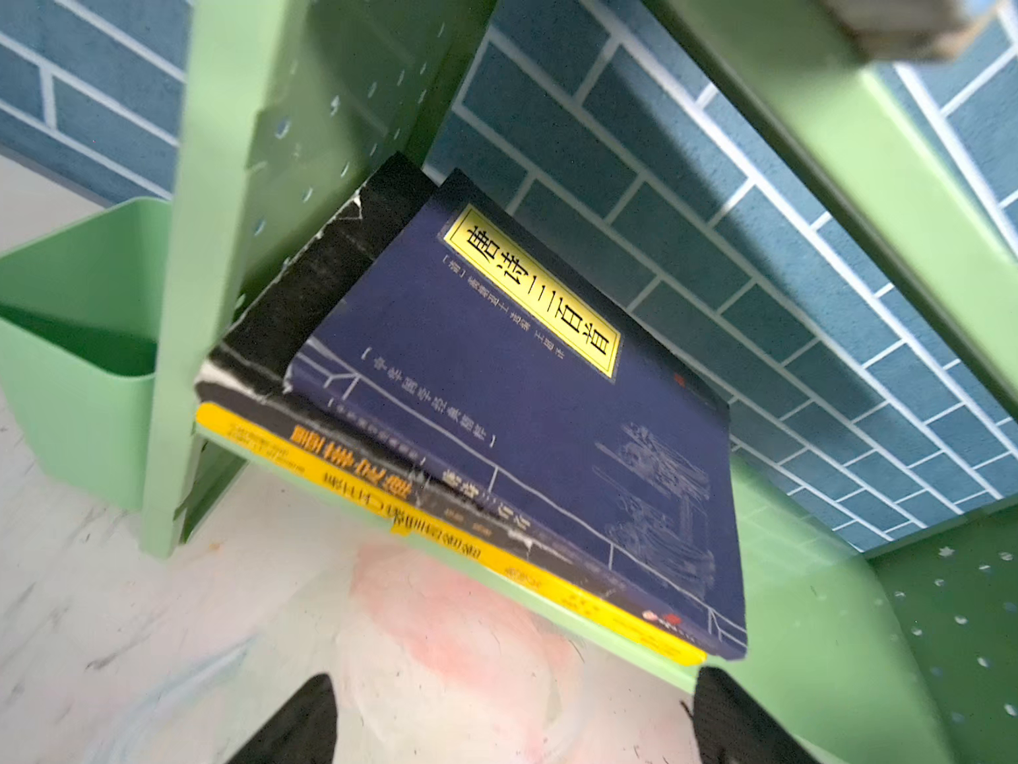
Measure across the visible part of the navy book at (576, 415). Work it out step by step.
Physical size ≈ 18.2 cm
Edges: (363, 274), (734, 521)
Size in pixels = √((734 - 363)² + (521 - 274)²) = 446 px
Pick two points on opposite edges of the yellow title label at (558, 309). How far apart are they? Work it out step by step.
Physical size ≈ 9.2 cm
Edges: (455, 221), (616, 359)
Size in pixels = √((616 - 455)² + (359 - 221)²) = 212 px
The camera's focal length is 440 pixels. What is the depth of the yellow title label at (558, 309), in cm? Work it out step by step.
Depth = focal length · physical size / size in pixels = 440 · 9.2 / 212 = 19.1 cm
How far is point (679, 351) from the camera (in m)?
0.414
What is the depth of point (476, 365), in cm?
15.5
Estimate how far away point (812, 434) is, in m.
0.485
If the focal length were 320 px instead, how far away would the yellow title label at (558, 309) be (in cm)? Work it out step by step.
Depth = focal length · physical size / size in pixels = 320 · 9.2 / 212 = 13.9 cm
